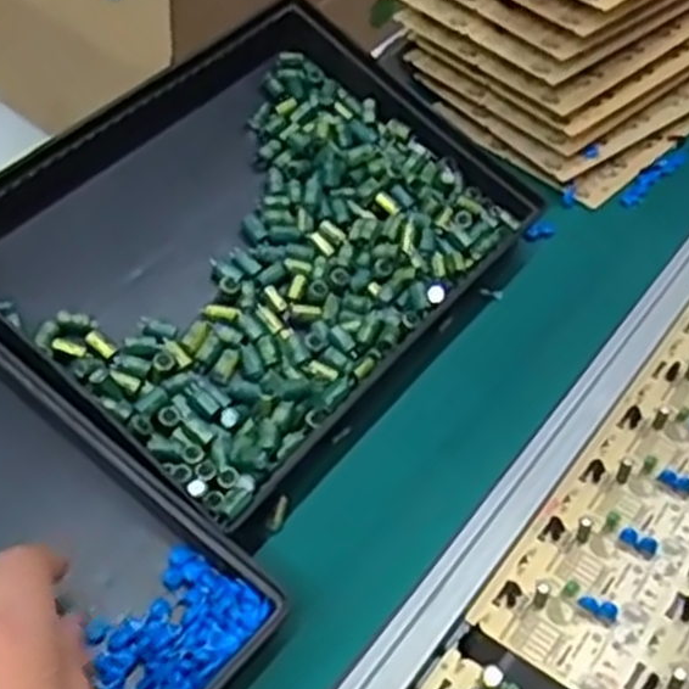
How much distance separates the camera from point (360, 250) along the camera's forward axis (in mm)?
441

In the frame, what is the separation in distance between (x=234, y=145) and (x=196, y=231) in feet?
0.181

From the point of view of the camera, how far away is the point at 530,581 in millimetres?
370

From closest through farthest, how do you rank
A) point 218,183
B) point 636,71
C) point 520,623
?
point 520,623
point 218,183
point 636,71

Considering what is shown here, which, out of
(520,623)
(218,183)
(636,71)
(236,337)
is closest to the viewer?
(520,623)

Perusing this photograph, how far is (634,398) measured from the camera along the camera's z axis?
0.429 meters

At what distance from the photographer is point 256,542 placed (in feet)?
1.216

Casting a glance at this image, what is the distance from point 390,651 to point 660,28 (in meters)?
0.364

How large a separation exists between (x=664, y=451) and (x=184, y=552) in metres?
0.205

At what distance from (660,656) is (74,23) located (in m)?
0.510

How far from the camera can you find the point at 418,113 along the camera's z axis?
47.1 centimetres

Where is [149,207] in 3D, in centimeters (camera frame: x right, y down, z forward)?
(-8.8, -6.2, 43.9)

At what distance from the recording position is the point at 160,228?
1.420ft

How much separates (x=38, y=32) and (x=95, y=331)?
1.122 ft

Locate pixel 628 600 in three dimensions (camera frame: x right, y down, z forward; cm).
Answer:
(10.9, 9.8, 36.4)

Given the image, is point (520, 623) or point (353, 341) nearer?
point (520, 623)

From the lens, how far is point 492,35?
48.4cm

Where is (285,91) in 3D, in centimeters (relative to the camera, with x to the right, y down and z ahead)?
(-2.9, -12.5, 48.0)

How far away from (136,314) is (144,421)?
5.4cm

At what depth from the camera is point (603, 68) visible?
19.28 inches

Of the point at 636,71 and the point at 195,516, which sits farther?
the point at 636,71

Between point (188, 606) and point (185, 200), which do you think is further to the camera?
point (185, 200)

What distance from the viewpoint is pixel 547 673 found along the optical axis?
1.142ft
